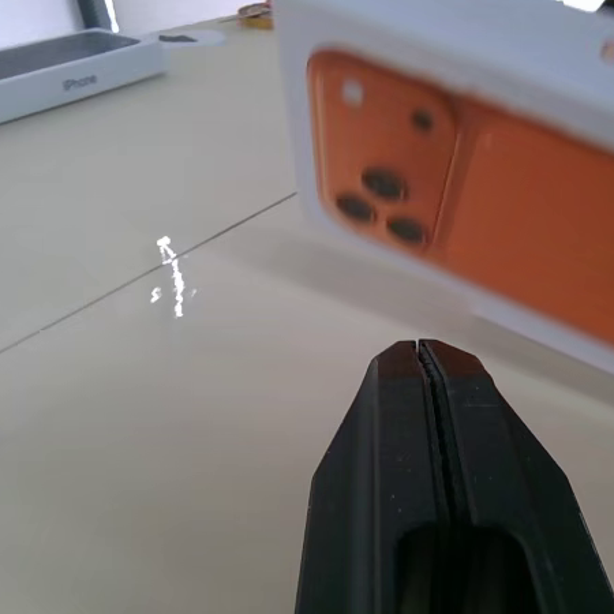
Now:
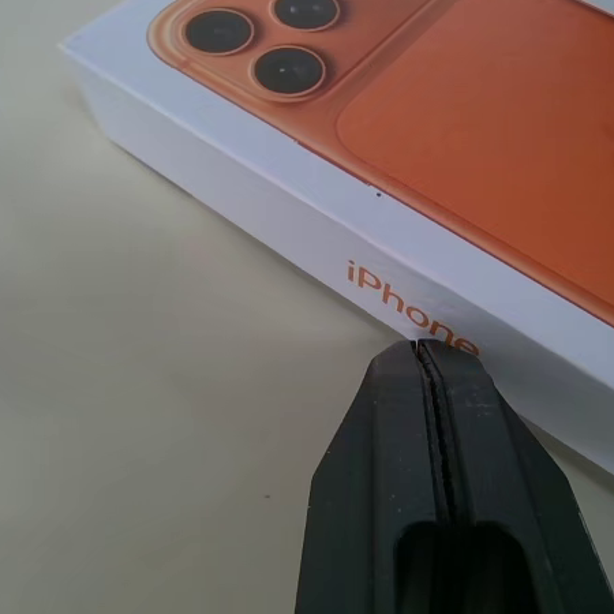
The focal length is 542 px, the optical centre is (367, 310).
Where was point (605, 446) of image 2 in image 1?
out of view
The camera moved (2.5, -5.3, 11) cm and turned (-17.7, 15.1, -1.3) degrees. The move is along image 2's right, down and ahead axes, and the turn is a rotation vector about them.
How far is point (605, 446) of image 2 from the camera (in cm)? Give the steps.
Match in image 1: out of view, so can't triangulate
Estimated depth ≈ 9.0 cm
